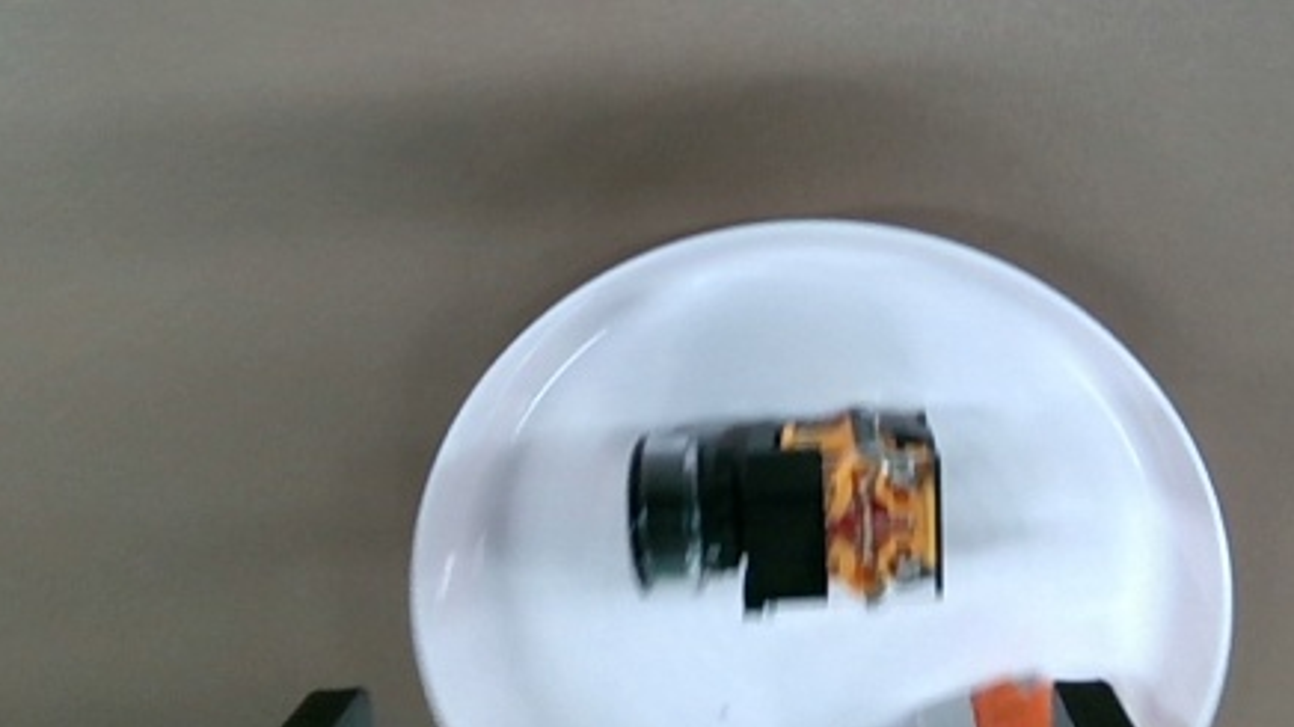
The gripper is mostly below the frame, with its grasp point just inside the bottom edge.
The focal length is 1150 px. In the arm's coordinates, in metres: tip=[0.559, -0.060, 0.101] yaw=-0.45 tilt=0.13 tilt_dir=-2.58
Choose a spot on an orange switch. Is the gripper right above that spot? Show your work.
Orange switch: at (787, 508)
Going straight down, the gripper lands at: (756, 488)
Gap right in the image ≈ 0.007 m
Gap up in the image ≈ -0.005 m
Image right, in the arm's axes = (cos(yaw), sin(yaw)) = (cos(-0.45), sin(-0.45)) = (0.900, -0.435)
Image up, in the arm's axes = (-sin(yaw), cos(yaw)) = (0.435, 0.900)
Move = gap right × image right + gap up × image up = 0.007 × (0.900, -0.435) + (-0.005) × (0.435, 0.900) = (0.004, -0.008) m
New position = tip + move = (0.559, -0.060) + (0.004, -0.008) = (0.563, -0.068) m
Distance to move = √(0.004² + (-0.008)²) = 0.009 m
Lined up (within 0.02 m)? 0.009 < 0.02, so yes
